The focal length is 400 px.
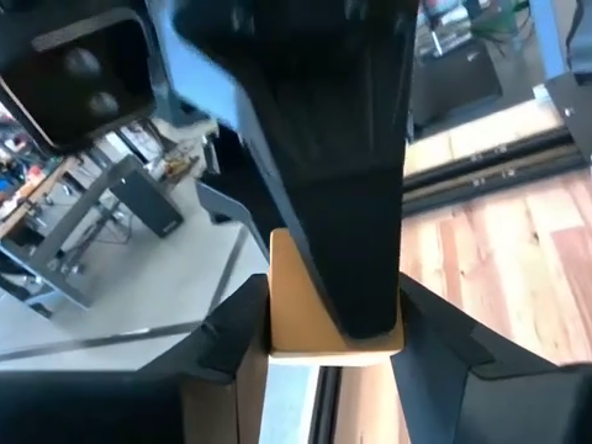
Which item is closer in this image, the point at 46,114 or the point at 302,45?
the point at 302,45

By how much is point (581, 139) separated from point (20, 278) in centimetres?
395.7

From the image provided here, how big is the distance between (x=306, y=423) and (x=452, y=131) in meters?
0.513

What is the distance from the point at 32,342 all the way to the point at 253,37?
3.952 meters

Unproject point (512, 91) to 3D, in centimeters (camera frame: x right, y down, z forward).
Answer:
(118.0, -71.0, 217.8)

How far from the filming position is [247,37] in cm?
8.6

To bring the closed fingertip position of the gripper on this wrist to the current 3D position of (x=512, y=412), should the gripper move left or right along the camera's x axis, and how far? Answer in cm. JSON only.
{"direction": "right", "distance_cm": 2.0}

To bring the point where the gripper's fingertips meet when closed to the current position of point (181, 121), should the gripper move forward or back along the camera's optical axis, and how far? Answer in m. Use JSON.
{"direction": "forward", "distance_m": 0.026}

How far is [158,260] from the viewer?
3087mm

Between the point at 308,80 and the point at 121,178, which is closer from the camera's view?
the point at 308,80

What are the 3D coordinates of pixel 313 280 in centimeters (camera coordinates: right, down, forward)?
(0.4, 1.2, 8.5)

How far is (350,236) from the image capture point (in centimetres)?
8.3

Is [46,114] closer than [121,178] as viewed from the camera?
Yes

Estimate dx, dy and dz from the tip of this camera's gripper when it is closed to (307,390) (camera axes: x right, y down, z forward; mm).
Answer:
(5, 179, 361)

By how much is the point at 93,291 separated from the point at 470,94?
319.3cm

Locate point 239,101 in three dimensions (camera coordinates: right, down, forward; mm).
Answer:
(-12, -26, 85)

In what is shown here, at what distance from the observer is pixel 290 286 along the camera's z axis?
9.0 cm

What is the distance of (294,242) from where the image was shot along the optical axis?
0.284 feet

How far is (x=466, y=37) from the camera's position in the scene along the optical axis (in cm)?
243.6

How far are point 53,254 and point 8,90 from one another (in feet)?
11.578

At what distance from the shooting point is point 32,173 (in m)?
3.373

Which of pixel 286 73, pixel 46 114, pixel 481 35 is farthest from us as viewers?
pixel 481 35

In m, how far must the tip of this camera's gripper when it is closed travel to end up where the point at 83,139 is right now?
0.101

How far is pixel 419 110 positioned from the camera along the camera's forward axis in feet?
7.791

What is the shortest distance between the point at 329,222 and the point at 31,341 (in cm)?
400.1

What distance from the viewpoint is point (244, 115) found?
0.087 meters

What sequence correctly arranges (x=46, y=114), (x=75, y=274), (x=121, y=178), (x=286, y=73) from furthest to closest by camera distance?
(x=75, y=274) → (x=121, y=178) → (x=46, y=114) → (x=286, y=73)
